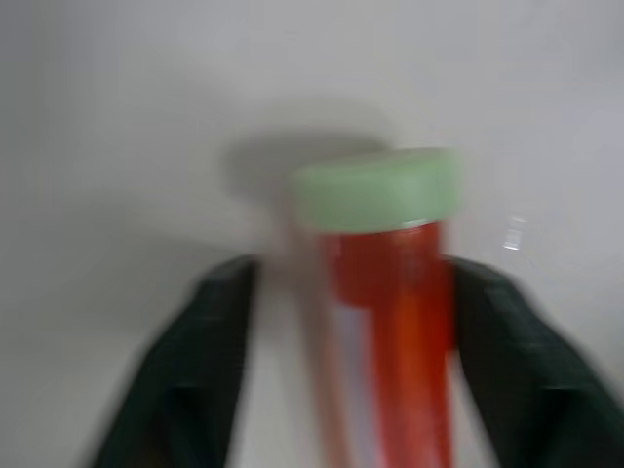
camera-to-surface at (432, 321) distance: 8.5 centimeters
camera range to the surface at (396, 279): 8.1 centimeters
distance from camera to the surface at (233, 228): 10.0 centimeters
the surface at (437, 229) distance from the surface at (233, 228): 5.0 centimeters
the surface at (248, 91) depth (from camera): 9.4 centimeters
the surface at (437, 229) distance from viewpoint: 8.4 centimeters
